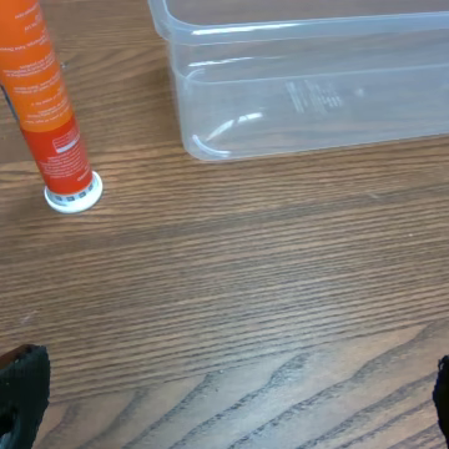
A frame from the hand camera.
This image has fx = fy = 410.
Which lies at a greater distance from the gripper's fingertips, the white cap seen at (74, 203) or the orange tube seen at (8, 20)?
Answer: The white cap
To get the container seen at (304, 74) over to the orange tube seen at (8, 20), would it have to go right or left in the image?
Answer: Left
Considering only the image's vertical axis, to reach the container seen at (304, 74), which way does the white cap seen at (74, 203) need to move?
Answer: Up
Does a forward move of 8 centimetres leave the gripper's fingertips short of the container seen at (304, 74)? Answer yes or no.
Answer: Yes
